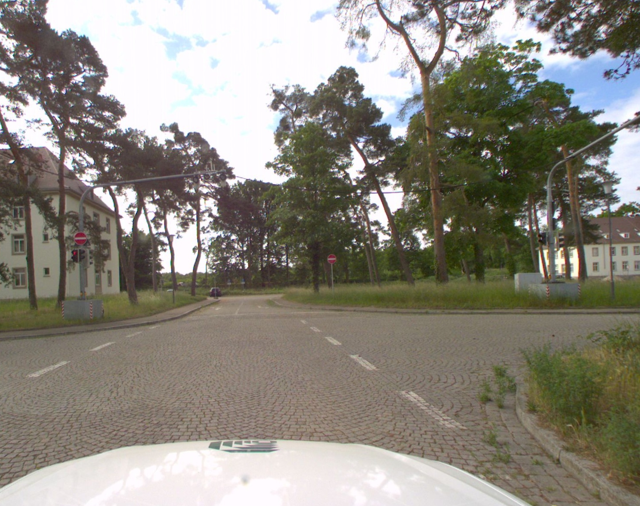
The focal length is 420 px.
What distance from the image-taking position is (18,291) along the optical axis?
37.7 meters

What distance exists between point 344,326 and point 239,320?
5.37 meters

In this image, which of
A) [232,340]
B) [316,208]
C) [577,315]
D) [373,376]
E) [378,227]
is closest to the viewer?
[373,376]

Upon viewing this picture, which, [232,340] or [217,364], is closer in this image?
[217,364]

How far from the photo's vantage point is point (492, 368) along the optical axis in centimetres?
719

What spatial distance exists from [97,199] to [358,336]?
51.7 m

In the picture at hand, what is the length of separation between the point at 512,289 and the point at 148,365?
19.3 meters

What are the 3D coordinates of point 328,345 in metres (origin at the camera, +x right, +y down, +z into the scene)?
(0.13, 2.22, 10.28)

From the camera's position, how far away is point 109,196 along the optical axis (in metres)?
24.4

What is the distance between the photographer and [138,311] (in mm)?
22152

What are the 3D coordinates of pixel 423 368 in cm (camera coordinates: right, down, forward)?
(169, 197, 753)

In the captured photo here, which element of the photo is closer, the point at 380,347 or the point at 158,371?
the point at 158,371

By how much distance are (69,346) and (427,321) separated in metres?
12.4

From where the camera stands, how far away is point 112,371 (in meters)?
7.06

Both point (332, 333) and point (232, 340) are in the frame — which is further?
point (332, 333)

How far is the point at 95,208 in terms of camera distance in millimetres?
47035

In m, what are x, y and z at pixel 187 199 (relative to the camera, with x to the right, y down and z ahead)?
(-8.96, -3.59, 27.05)

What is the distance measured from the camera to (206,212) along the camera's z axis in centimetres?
4901

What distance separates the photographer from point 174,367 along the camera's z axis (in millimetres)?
7397

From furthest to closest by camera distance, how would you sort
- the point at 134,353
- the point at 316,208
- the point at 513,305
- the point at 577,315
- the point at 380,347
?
the point at 316,208 → the point at 513,305 → the point at 577,315 → the point at 380,347 → the point at 134,353

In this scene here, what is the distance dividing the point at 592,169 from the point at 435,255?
116ft

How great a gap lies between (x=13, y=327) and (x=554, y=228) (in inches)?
957

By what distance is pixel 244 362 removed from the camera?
25.8 feet
